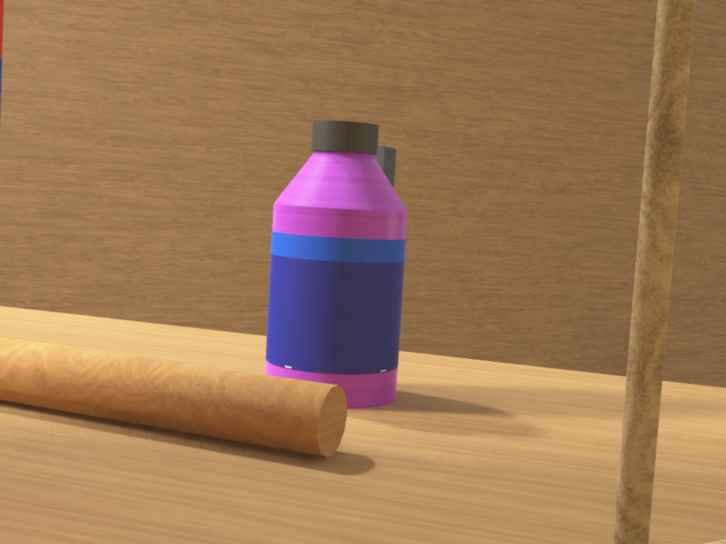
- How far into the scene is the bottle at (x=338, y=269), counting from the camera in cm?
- 39.9 cm
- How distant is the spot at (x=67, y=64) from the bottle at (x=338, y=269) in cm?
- 337.5 cm
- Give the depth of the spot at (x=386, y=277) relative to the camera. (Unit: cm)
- 40.9 cm
